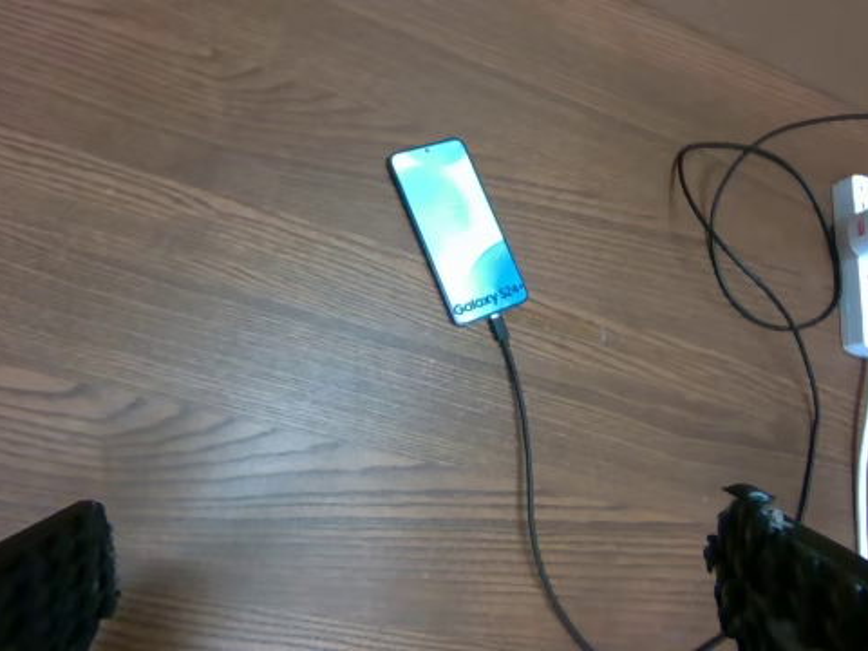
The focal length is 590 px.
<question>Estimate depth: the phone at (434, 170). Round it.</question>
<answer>Somewhere near 50 cm.</answer>
